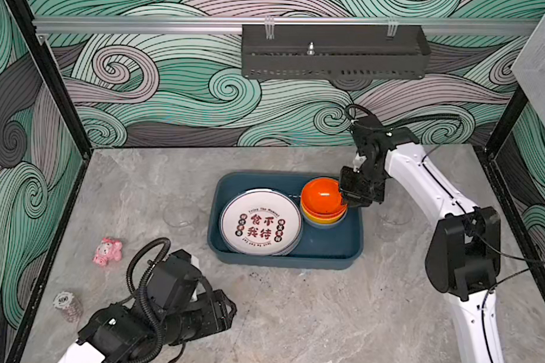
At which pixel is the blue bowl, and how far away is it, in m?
(311, 223), 1.027 m
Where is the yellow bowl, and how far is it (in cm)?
(317, 222), 102.4 cm
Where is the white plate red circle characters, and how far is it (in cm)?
(263, 222), 104.4 cm
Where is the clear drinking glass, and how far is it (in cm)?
(181, 219), 104.6 cm
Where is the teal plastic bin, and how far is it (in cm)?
(256, 217), 105.5 cm
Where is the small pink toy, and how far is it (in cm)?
(109, 249), 98.5 cm
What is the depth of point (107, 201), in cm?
112.6
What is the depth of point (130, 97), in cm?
115.4
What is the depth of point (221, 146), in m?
1.282
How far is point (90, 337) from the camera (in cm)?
52.2
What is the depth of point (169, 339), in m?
0.616
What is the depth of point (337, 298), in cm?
94.6
